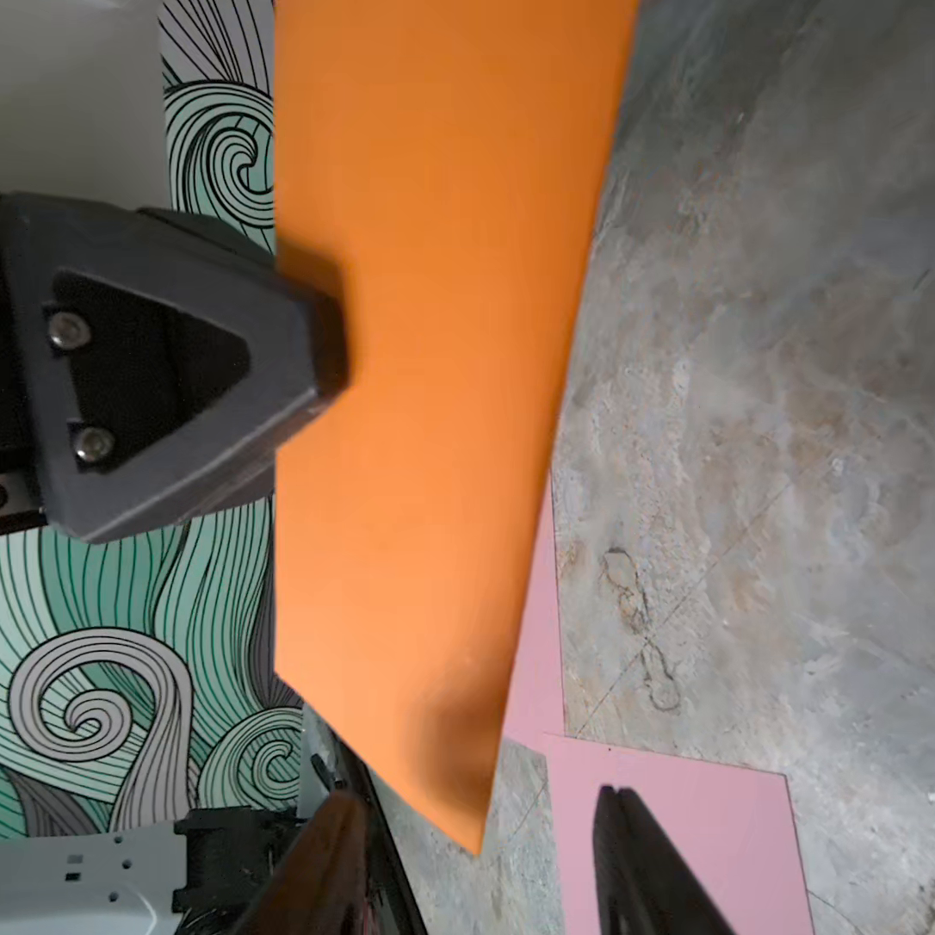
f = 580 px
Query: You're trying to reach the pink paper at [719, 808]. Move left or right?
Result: right
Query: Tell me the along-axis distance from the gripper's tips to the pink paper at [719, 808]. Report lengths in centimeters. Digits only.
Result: 5.1
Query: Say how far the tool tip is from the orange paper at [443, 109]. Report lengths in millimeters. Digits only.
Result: 101
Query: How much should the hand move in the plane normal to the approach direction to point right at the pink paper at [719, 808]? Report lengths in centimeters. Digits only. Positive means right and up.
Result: (7.1, -5.7)
